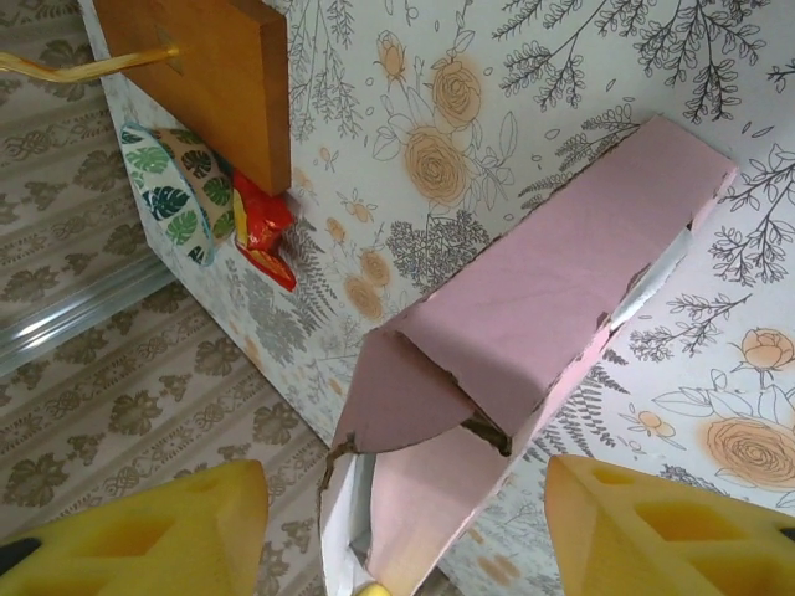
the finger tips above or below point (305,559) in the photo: Above.
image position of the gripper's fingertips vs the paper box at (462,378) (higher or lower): Lower.
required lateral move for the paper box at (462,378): Right.
